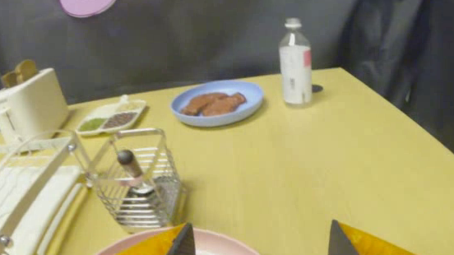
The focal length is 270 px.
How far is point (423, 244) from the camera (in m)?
0.239
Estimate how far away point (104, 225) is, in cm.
30.0
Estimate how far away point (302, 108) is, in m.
0.561
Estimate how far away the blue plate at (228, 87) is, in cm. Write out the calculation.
Physical size ≈ 20.9 cm
Opposite edges: (172, 108), (263, 98)
Size in the image = √((263 − 172)² + (108 − 98)²) = 92 px
Depth = focal length × physical size / size in the image = 270 × 20.9 / 92 = 61.3 cm
